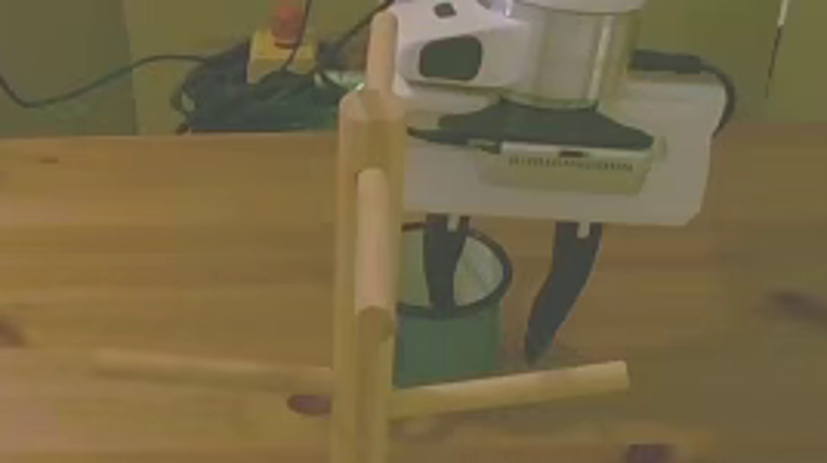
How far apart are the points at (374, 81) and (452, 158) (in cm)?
5.9
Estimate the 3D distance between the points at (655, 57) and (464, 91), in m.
0.11
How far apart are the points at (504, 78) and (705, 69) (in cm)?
11.9
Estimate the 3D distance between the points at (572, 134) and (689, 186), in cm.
7.3
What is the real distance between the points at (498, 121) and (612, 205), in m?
0.08
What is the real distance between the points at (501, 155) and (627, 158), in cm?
6.8
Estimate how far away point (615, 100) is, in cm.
63.4
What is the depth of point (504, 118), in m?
0.64
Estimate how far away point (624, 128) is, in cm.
64.1
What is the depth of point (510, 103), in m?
0.64
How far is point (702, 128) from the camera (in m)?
0.64
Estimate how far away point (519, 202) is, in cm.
65.8
